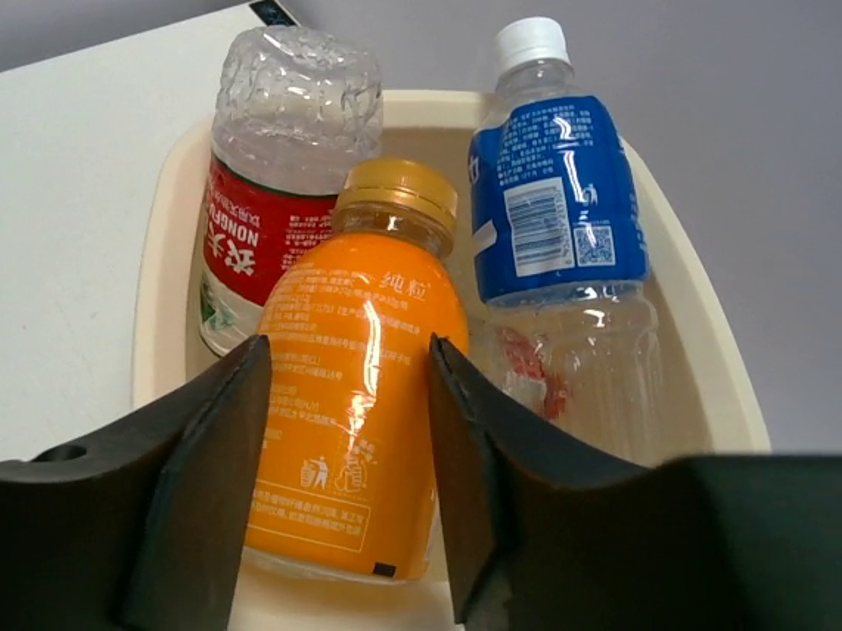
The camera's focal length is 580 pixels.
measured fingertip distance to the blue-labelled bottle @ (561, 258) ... 89 millimetres
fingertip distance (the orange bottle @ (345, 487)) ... 35 millimetres
